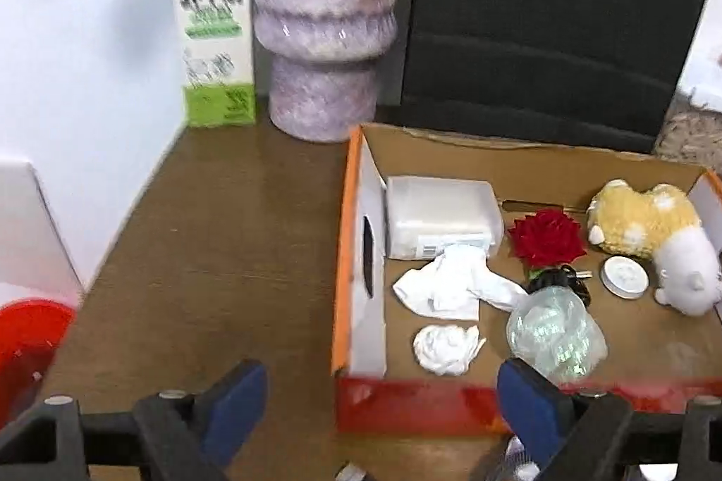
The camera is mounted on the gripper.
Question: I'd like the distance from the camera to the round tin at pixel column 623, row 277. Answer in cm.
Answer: 39.4

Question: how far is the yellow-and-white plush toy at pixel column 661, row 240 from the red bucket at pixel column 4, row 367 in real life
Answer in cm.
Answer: 113.7

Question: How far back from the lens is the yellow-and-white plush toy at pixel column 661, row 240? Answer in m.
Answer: 0.391

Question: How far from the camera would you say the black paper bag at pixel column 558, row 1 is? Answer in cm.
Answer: 39.0

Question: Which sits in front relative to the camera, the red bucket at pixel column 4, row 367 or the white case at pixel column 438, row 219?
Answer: white case

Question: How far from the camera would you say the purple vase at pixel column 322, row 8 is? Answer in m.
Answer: 0.398

